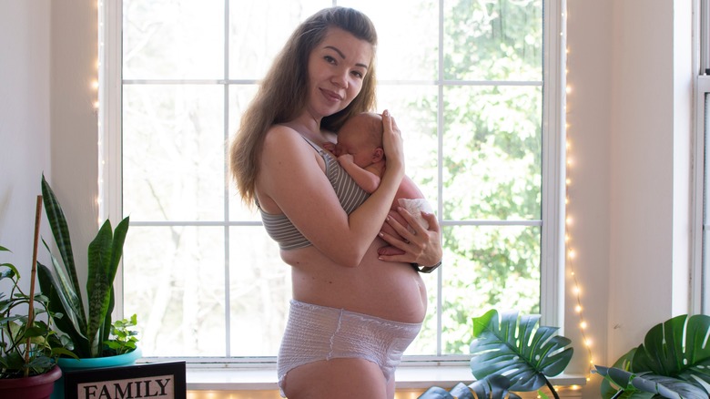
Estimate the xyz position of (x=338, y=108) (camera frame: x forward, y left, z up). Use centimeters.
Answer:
(172, 4, 24)

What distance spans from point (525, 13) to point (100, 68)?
1.53m

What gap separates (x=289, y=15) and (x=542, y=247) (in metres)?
1.26

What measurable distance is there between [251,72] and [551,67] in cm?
110

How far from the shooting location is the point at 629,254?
229cm

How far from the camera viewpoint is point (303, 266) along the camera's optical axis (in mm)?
1623

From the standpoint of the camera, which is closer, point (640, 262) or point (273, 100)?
point (273, 100)

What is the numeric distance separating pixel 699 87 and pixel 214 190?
1679mm

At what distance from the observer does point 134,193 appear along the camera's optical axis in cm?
240

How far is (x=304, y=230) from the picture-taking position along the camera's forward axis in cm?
151

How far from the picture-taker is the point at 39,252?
2135 mm

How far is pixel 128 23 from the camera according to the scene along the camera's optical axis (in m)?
2.37

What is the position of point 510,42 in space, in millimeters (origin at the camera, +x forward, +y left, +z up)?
(2457, -576, 583)

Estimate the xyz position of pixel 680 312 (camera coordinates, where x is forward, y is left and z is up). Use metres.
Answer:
(2.16, -1.06, -0.37)

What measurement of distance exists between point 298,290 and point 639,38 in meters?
1.47

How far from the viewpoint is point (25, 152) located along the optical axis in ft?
6.64

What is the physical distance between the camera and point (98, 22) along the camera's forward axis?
7.28 feet

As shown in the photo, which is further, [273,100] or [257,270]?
[257,270]

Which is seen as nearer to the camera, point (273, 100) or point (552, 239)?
point (273, 100)

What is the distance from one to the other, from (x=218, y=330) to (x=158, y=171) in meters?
0.62

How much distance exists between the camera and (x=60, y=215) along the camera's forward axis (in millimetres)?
2006
